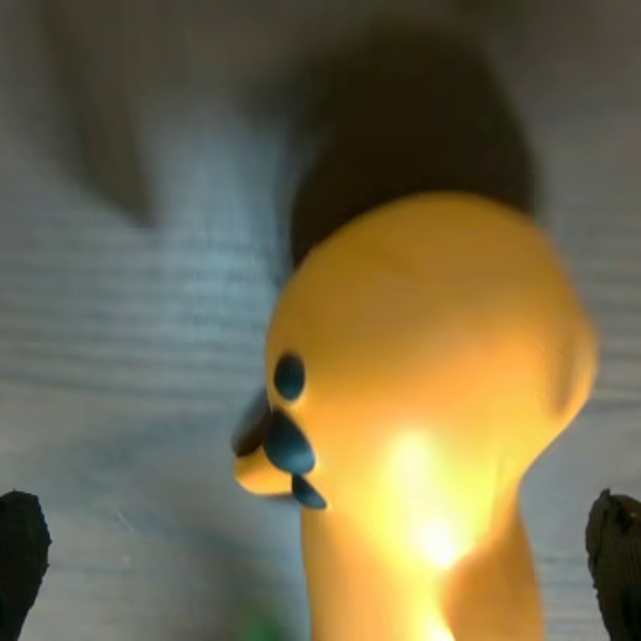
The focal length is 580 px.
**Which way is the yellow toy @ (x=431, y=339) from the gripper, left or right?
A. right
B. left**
A

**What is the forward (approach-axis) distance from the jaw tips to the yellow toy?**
1.5cm

